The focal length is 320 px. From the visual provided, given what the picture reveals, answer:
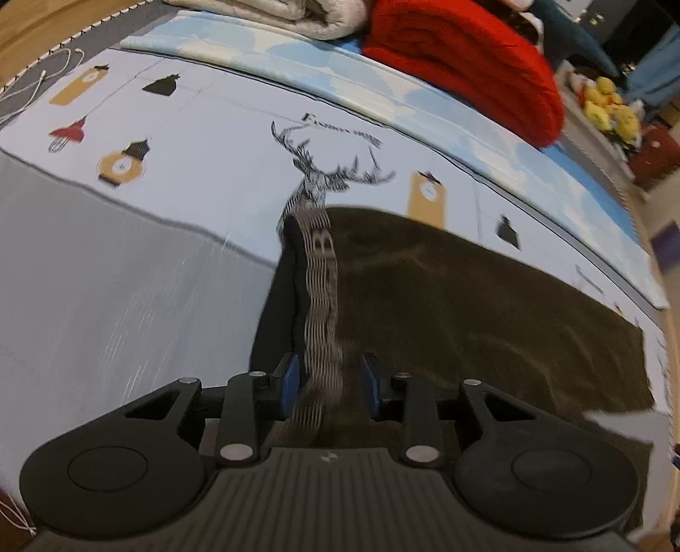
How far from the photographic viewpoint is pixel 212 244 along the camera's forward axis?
0.30m

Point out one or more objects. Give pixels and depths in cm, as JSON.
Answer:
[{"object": "folded beige quilt", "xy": [297, 16], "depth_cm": 52.1}, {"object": "printed bed sheet", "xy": [191, 169], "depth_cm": 32.6}, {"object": "red blanket", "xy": [467, 59], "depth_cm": 53.6}]

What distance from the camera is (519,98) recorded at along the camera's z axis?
0.57 meters

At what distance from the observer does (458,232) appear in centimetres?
42.3

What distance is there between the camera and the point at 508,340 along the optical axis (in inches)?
13.89

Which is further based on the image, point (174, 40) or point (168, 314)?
point (174, 40)

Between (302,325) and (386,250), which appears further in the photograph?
(386,250)

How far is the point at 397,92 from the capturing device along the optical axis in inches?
22.14

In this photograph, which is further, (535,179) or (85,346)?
(535,179)

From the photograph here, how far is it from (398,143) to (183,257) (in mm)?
371

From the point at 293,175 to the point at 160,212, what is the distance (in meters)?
0.16

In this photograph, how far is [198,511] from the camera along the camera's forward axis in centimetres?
4.1

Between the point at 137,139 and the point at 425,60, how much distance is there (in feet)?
2.10

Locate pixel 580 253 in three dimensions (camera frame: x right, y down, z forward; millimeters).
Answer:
(564, -67, 556)

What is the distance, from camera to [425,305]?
32.2 cm

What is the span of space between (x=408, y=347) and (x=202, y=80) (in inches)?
19.44

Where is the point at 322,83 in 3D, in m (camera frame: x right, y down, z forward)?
(-0.017, -0.348, 0.474)

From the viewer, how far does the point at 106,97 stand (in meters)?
0.33
